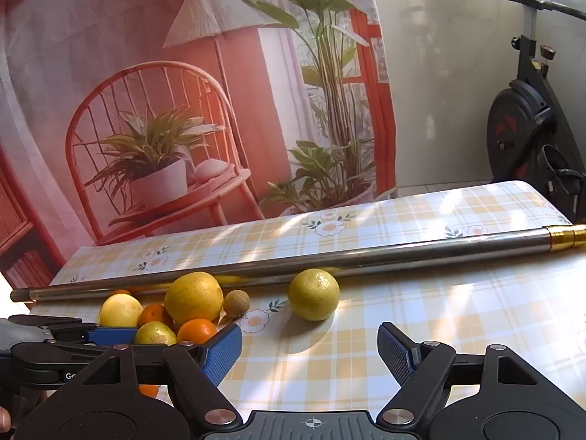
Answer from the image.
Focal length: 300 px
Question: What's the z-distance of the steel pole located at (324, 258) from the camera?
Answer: 0.303 meters.

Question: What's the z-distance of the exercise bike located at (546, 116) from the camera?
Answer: 0.630 meters.

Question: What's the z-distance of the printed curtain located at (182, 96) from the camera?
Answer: 0.554 meters.

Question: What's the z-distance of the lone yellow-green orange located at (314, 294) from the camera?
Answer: 0.257 meters.

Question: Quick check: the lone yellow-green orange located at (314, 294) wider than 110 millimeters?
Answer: No.

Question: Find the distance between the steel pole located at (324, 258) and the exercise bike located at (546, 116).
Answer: 0.887 meters.

